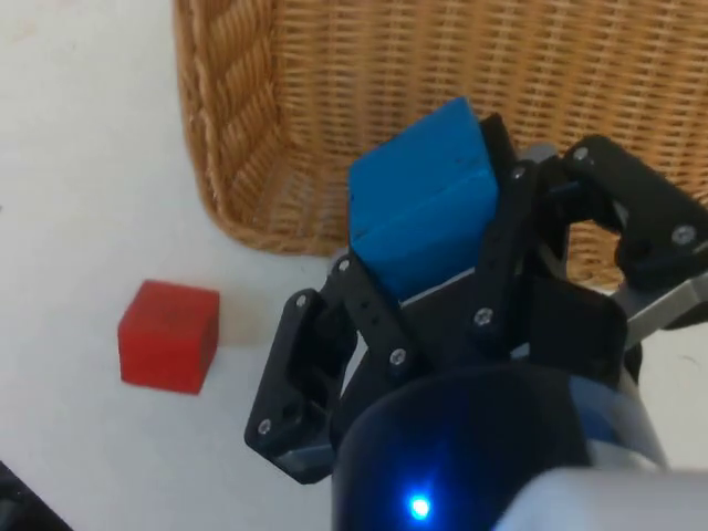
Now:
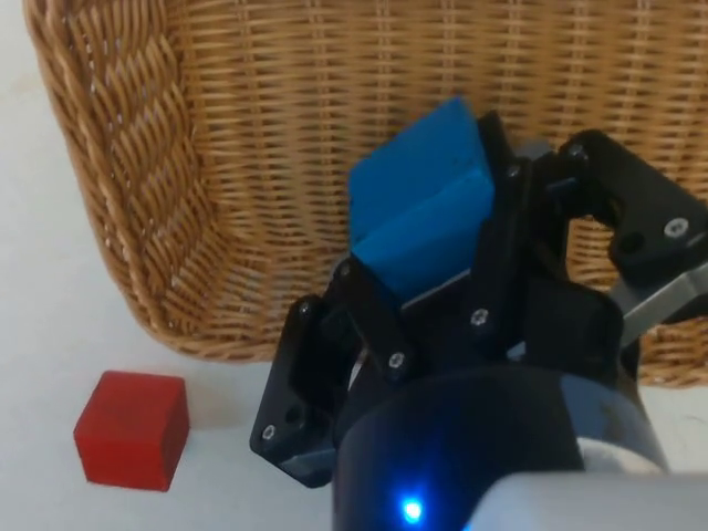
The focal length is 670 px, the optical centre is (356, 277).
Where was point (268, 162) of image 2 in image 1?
[336, 68]
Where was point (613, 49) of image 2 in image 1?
out of view
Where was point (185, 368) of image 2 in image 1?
[221, 282]
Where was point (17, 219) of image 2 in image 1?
[85, 116]
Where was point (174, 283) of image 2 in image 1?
[239, 176]
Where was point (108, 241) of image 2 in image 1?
[193, 119]
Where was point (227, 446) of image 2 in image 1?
[249, 366]
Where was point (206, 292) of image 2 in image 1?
[264, 189]
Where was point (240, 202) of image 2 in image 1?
[303, 108]
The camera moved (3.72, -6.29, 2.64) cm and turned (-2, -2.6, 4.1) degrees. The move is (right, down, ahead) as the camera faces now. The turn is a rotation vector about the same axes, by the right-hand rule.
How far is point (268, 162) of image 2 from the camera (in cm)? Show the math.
Match in image 1: (336, 68)
Lens distortion: small
Without the rotation = (336, 68) rotated by (2, 2.6, -4.1) degrees = (350, 43)
Parallax in y = 43 - 162 = -119 px
Pixels from centre = 43 - 277 = -234 px
Depth = (focal length * move down - pixels from centre * move ahead) / parallax = (670 * (-6.29) - (-234) * 2.64) / (-119) = (-4214.3 - (-617.76)) / (-119) = -3596.54 / (-119) = 30.2 cm
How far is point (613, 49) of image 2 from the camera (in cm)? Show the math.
Match in image 1: out of view, so can't triangulate
Depth ~ 26.8 cm
